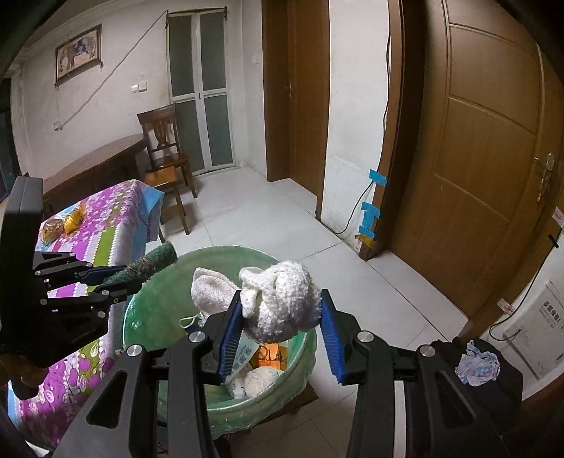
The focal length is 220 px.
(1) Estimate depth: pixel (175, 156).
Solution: 6.7 ft
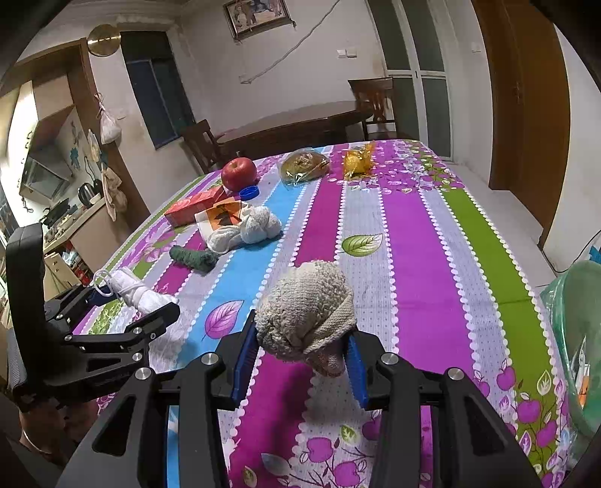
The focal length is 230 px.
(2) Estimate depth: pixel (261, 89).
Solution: 6.2 ft
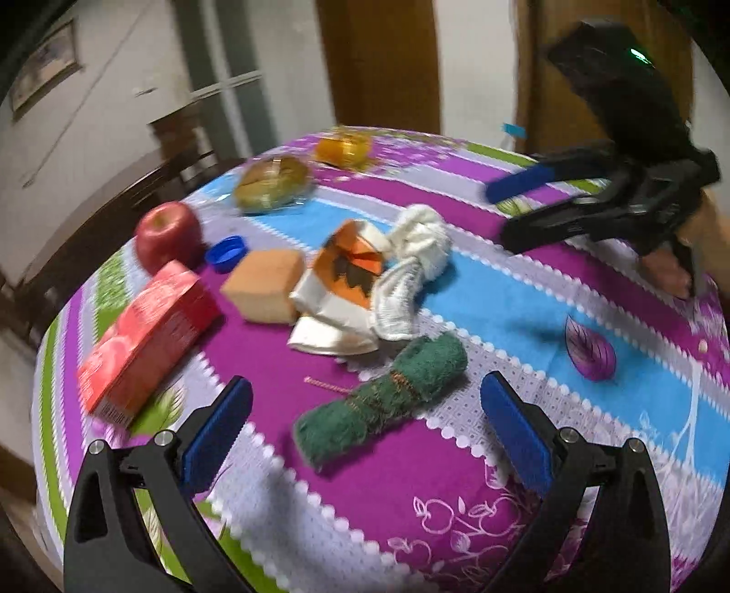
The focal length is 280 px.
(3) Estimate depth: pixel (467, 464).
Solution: 0.4 ft
